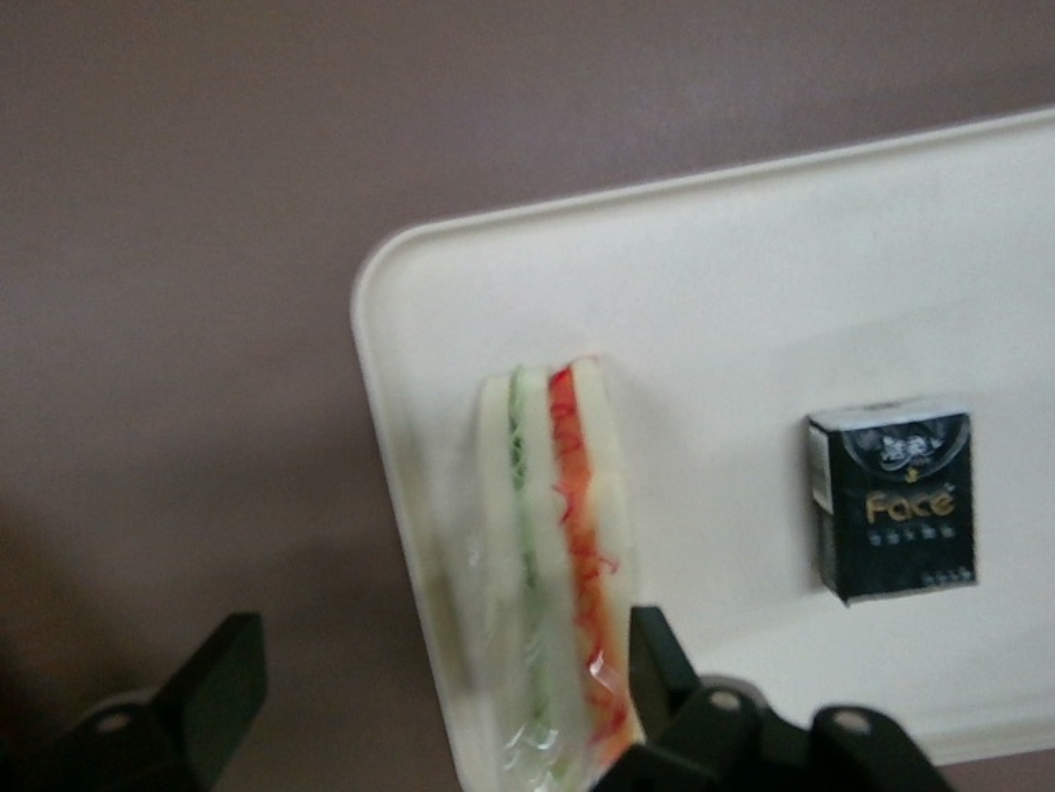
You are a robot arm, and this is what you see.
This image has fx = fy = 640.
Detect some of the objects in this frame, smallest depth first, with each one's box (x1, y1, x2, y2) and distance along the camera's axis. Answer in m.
wrapped sandwich: [475, 358, 636, 792]; 0.205 m
small black box: [809, 399, 976, 602]; 0.242 m
white tray: [353, 111, 1055, 790]; 0.257 m

